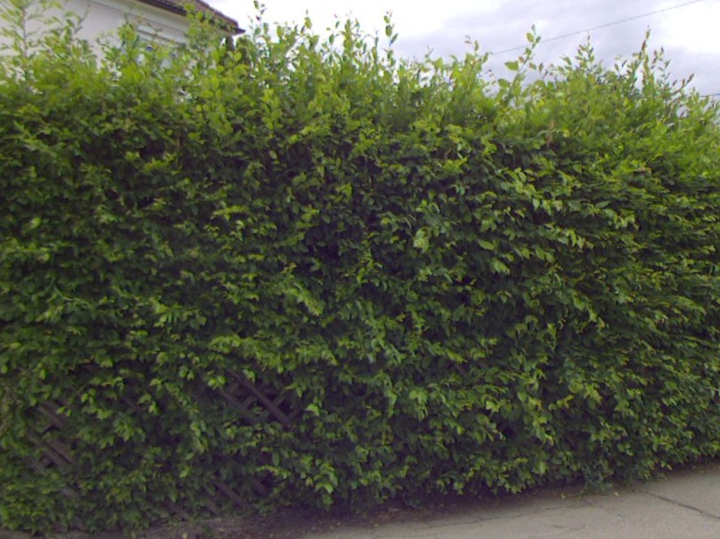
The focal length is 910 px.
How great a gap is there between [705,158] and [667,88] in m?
0.68

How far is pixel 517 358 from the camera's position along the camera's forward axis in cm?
660

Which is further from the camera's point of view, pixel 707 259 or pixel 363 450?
pixel 707 259

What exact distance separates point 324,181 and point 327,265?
1.76ft

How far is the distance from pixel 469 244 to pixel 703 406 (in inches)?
113

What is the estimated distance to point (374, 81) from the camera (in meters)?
6.32

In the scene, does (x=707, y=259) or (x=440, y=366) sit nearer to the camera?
(x=440, y=366)

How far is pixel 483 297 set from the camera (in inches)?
264

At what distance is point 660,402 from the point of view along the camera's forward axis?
762 centimetres

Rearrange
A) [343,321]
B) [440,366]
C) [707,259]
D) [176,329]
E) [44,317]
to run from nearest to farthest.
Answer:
[44,317], [176,329], [343,321], [440,366], [707,259]

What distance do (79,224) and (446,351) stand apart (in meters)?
2.60

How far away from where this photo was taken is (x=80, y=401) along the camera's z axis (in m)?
5.15

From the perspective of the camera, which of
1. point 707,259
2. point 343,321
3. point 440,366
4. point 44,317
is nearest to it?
point 44,317

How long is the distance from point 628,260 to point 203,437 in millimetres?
3591

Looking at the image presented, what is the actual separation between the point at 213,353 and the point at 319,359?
0.79 metres

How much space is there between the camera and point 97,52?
18.7ft

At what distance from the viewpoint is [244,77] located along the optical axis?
582 centimetres

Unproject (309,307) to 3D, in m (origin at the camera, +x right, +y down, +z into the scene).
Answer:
(-0.33, 0.24, 5.90)

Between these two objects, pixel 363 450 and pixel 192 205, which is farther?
pixel 363 450

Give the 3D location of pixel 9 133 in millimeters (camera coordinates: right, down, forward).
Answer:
(-1944, -723, 5103)

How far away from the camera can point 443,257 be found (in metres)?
6.52

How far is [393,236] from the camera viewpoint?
6.36m

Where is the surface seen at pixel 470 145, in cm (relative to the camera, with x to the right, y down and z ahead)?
(80, -86, 659)
